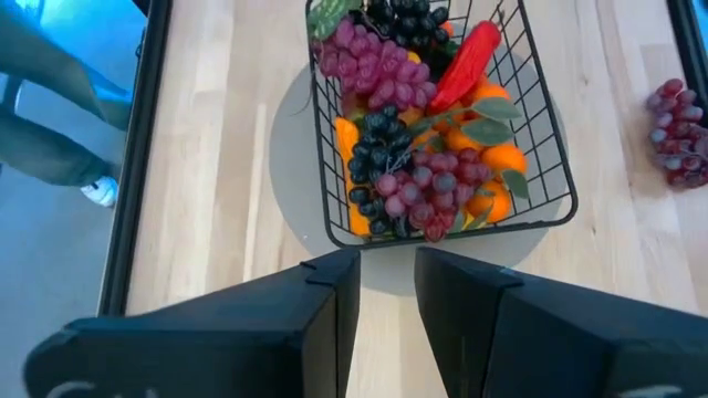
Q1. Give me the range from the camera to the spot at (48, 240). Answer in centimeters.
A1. Approx. 132.2 centimeters.

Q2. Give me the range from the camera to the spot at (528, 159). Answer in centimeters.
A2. Approx. 44.7 centimeters.

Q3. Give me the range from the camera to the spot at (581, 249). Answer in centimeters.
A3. Approx. 41.8 centimeters.

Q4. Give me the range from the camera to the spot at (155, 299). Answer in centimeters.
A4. Approx. 44.1 centimeters.

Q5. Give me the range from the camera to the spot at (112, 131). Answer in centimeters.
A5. Approx. 146.0 centimeters.

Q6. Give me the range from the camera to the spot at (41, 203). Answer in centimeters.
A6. Approx. 136.4 centimeters.

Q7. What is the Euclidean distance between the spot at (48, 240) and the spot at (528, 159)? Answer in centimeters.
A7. Approx. 163.6 centimeters.

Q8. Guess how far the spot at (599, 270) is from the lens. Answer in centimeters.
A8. Approx. 41.0 centimeters.

